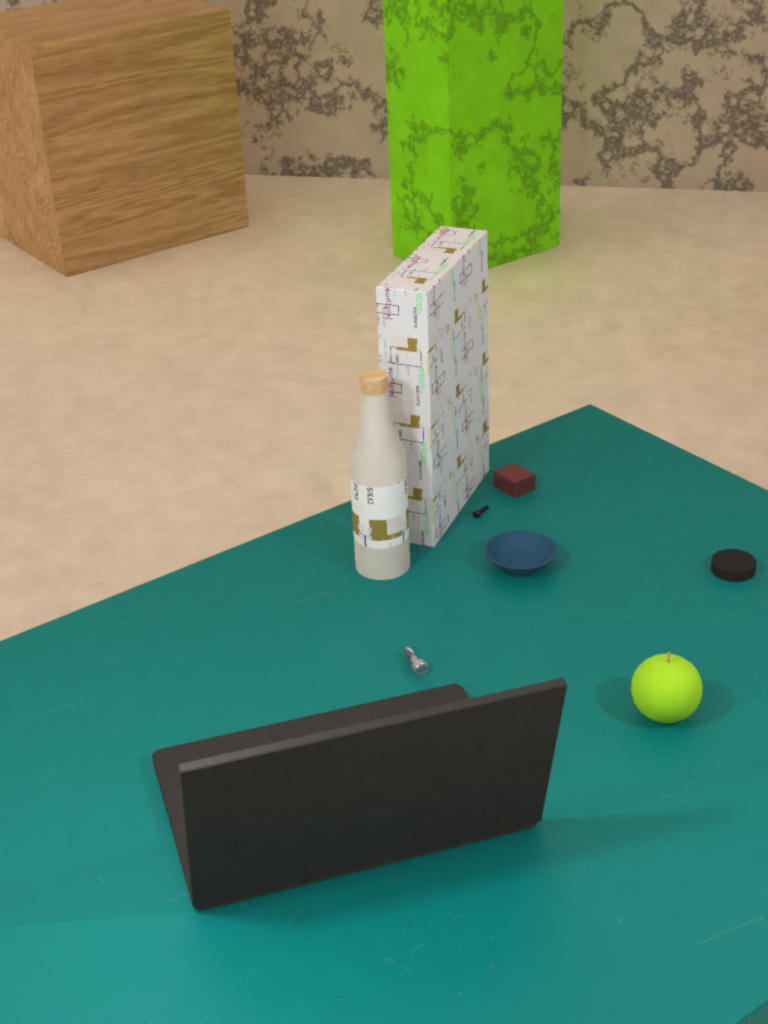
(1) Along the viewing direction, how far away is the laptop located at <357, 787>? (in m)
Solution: 1.18 meters or so.
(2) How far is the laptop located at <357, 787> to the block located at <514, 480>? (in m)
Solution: I get 0.67 meters.
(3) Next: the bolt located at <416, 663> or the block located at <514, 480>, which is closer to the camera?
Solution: Pretty sure it's the bolt.
